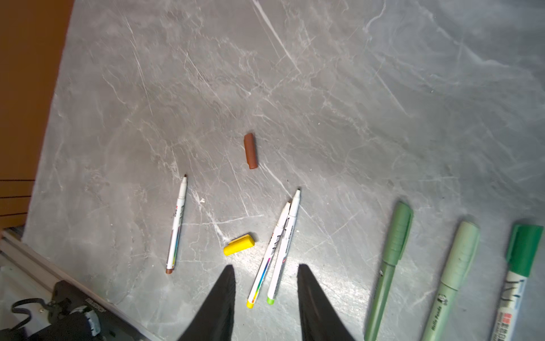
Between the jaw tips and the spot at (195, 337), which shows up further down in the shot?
In the shot, the spot at (195, 337) appears further down.

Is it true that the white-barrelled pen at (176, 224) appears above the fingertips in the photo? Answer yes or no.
Yes.

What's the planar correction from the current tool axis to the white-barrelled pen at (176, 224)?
To center the white-barrelled pen at (176, 224) on the tool axis, the gripper moves 12.4 cm left and 10.3 cm down.

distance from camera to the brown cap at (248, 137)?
Its depth is about 24.2 cm.

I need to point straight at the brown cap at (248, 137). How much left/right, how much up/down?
2.0 cm left and 0.8 cm up, then it's aligned.

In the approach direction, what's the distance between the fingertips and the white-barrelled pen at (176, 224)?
Approximately 14.5 cm.

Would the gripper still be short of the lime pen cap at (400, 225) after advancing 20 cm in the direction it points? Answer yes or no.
No

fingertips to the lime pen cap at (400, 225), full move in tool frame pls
Measured from the fingertips in the tool frame, the lime pen cap at (400, 225) lies 13.3 cm right, 4.6 cm down and 7.9 cm forward.

